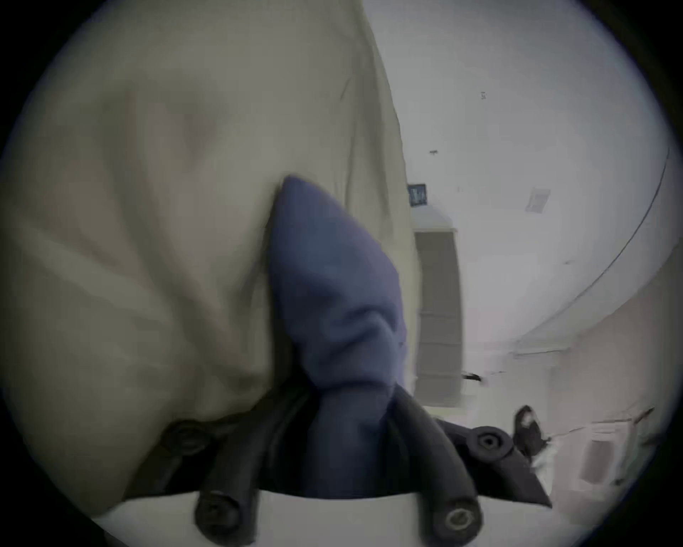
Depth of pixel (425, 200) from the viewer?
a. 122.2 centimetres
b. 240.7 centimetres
a
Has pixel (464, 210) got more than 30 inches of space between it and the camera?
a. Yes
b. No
a
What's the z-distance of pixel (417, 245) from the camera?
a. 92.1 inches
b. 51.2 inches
b
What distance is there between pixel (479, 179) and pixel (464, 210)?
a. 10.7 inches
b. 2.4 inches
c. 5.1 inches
a
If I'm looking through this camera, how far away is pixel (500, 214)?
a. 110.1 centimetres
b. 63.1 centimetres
a
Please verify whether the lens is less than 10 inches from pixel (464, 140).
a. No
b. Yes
a
